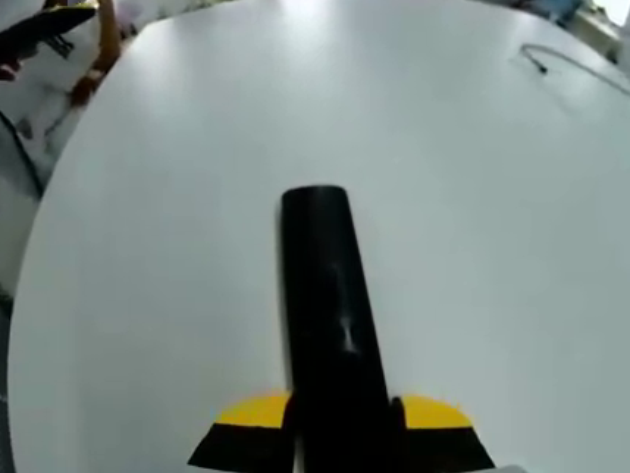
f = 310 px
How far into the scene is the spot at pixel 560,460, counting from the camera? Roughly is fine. 9 cm
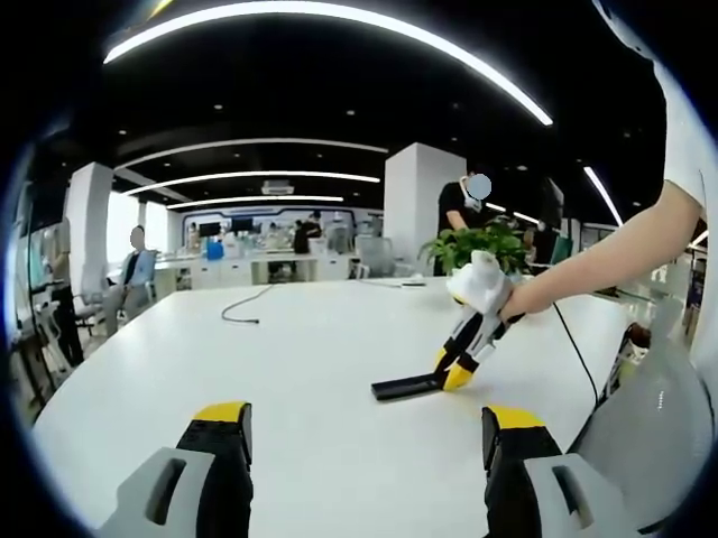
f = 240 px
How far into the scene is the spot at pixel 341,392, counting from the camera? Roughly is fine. 33 cm
